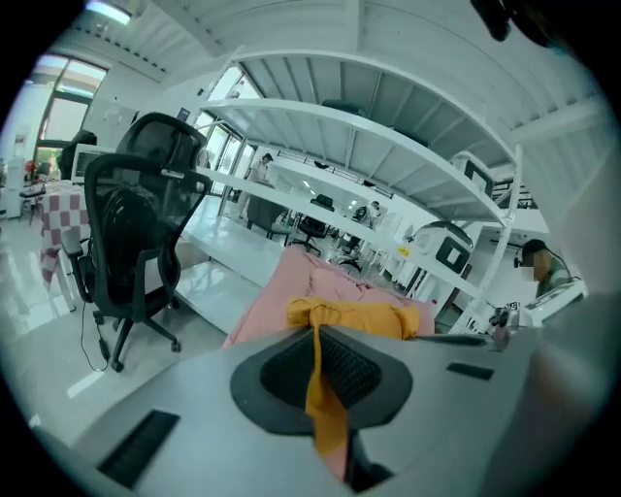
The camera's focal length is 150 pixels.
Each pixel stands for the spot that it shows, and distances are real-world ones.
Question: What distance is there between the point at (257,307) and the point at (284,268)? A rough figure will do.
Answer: 144 millimetres

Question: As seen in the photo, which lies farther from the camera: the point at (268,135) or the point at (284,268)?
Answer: The point at (268,135)

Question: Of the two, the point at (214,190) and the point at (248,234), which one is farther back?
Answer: The point at (214,190)

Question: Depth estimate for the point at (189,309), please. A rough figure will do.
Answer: 884 millimetres

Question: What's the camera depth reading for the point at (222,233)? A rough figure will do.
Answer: 925 millimetres

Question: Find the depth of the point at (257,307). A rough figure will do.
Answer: 372 millimetres

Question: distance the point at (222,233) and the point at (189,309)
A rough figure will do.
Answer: 656 millimetres

